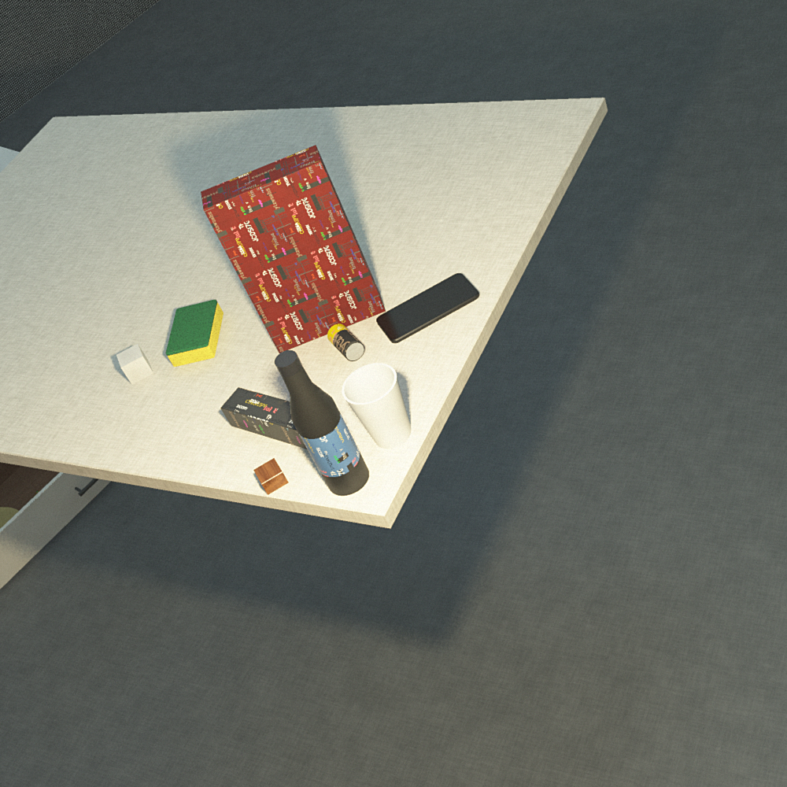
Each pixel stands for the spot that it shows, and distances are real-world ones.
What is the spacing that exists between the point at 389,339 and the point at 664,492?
0.987 m

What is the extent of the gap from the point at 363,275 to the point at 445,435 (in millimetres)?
1111

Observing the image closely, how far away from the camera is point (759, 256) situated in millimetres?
2974

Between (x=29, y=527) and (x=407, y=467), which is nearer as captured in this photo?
(x=407, y=467)

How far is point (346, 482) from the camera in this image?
160.5 centimetres

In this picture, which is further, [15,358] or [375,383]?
[15,358]

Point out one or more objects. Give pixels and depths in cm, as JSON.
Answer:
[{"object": "battery", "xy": [345, 342], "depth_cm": 180.0}, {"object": "cube", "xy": [134, 363], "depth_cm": 193.2}]

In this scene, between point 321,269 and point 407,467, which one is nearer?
point 407,467

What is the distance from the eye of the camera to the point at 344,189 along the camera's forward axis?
2161mm

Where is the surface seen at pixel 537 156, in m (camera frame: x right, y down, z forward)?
(0.243, -0.400, 2.040)

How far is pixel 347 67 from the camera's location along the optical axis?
14.319ft

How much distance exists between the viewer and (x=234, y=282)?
2.063 metres

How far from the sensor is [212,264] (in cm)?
212.5

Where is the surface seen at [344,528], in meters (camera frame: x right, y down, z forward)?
(-0.113, 0.310, 2.780)

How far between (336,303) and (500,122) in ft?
1.761

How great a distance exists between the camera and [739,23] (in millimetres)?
3742

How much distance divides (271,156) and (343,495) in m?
0.935

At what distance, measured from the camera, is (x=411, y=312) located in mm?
1840
